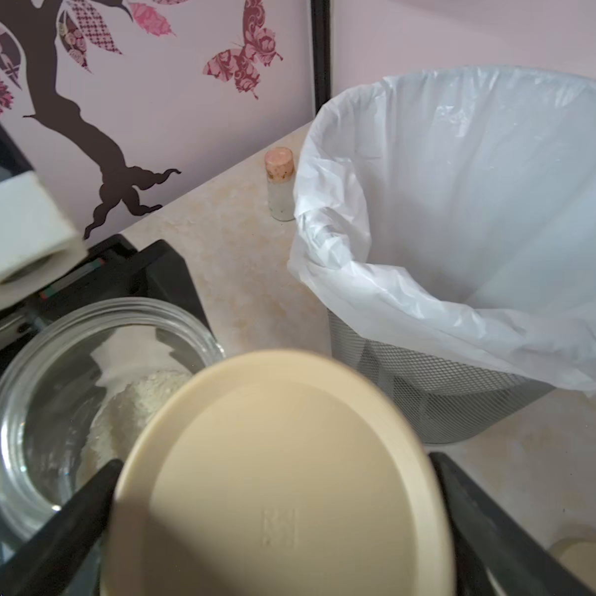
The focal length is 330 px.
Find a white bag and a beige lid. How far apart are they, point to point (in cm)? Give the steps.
White bag: pixel (535, 226), depth ~ 30.4 cm
Beige lid: pixel (279, 493), depth ~ 8.6 cm
Difference across the image ~ 25.4 cm
Depth difference = 30.4 - 8.6 = 21.8 cm
Distance = sqrt(difference across the image**2 + depth difference**2) = sqrt(25.4**2 + 21.8**2) = 33.5 cm
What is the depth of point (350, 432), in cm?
9.1
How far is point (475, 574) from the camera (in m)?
0.077
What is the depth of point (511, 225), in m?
0.319
